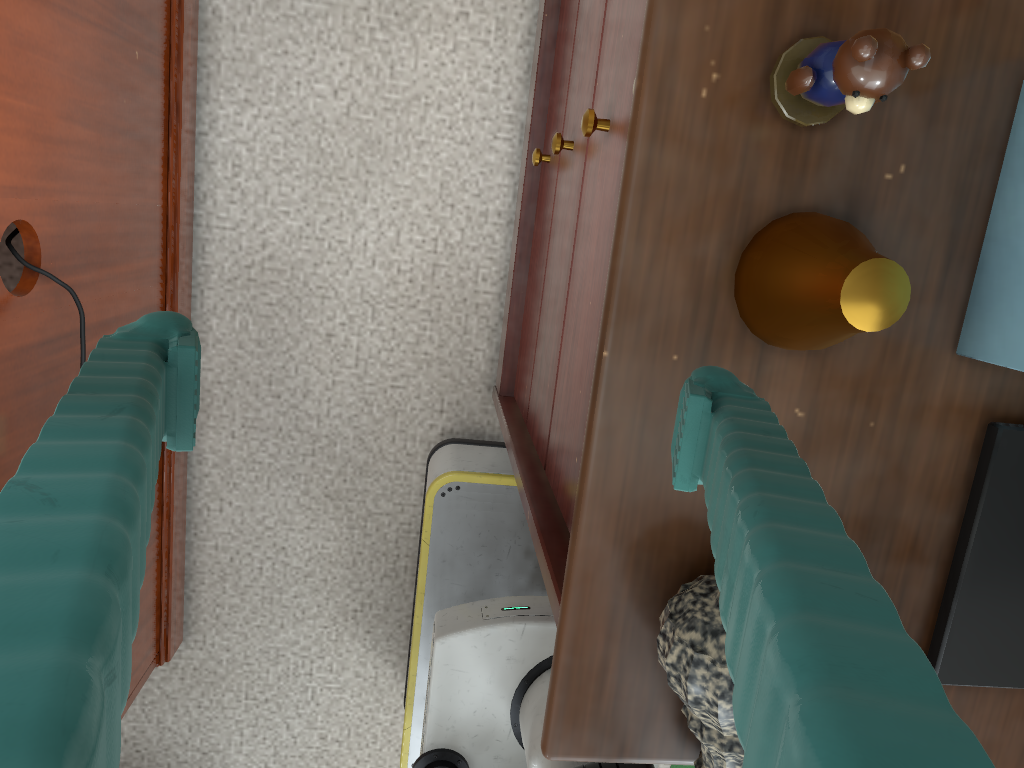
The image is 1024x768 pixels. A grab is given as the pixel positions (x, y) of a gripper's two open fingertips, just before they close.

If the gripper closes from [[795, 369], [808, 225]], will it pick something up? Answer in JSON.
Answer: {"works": false, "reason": "slips"}

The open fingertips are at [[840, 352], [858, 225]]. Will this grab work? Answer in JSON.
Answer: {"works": true}

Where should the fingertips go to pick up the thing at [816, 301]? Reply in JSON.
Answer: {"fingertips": [[835, 360], [855, 216]]}

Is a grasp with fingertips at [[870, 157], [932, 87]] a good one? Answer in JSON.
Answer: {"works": false, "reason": "misses"}

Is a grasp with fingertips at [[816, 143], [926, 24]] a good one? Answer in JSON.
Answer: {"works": true}

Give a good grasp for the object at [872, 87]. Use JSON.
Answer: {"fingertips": [[847, 13], [872, 130]]}

